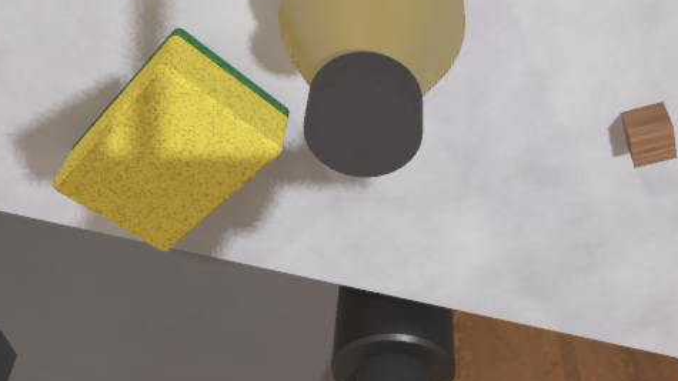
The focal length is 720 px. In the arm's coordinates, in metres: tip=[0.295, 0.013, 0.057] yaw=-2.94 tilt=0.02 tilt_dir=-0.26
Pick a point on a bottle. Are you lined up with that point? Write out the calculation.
Bottle: at (373, 19)
Going straight down, the gripper lands at: (375, 2)
Error right in the image ≈ 0.000 m
Error up in the image ≈ -0.002 m
Image right, in the arm's axes = (cos(yaw), sin(yaw)) = (cos(-2.94), sin(-2.94)) = (-0.980, -0.200)
Image up, in the arm's axes = (-sin(yaw), cos(yaw)) = (0.200, -0.980)
Move = error right × image right + error up × image up = 0.000 × (-0.980, -0.200) + (-0.002) × (0.200, -0.980) = (0.000, 0.002) m
New position = tip + move = (0.295, 0.013) + (0.000, 0.002) = (0.295, 0.015) m
Length of the move = √(0.000² + 0.002²) = 0.002 m
Lined up (within 0.02 m)? 0.002 < 0.02, so yes
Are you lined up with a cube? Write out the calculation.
Cube: at (650, 134)
Going straight down, the gripper lands at: (375, 2)
Error right in the image ≈ 0.130 m
Error up in the image ≈ -0.130 m
Image right, in the arm's axes = (cos(yaw), sin(yaw)) = (cos(-2.94), sin(-2.94)) = (-0.980, -0.200)
Image up, in the arm's axes = (-sin(yaw), cos(yaw)) = (0.200, -0.980)
Move = error right × image right + error up × image up = 0.130 × (-0.980, -0.200) + (-0.130) × (0.200, -0.980) = (-0.153, 0.101) m
New position = tip + move = (0.295, 0.013) + (-0.153, 0.101) = (0.142, 0.114) m
Length of the move = √((-0.153)² + 0.101²) = 0.183 m
Lined up (within 0.02 m)? 0.183 ≥ 0.02, so no
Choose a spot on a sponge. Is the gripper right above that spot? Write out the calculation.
Sponge: at (173, 143)
Going straight down, the gripper lands at: (375, 2)
Error right in the image ≈ -0.106 m
Error up in the image ≈ -0.128 m
Image right, in the arm's axes = (cos(yaw), sin(yaw)) = (cos(-2.94), sin(-2.94)) = (-0.980, -0.200)
Image up, in the arm's axes = (-sin(yaw), cos(yaw)) = (0.200, -0.980)
Move = error right × image right + error up × image up = -0.106 × (-0.980, -0.200) + (-0.128) × (0.200, -0.980) = (0.078, 0.147) m
New position = tip + move = (0.295, 0.013) + (0.078, 0.147) = (0.373, 0.160) m
Length of the move = √(0.078² + 0.147²) = 0.166 m
Lined up (within 0.02 m)? 0.166 ≥ 0.02, so no
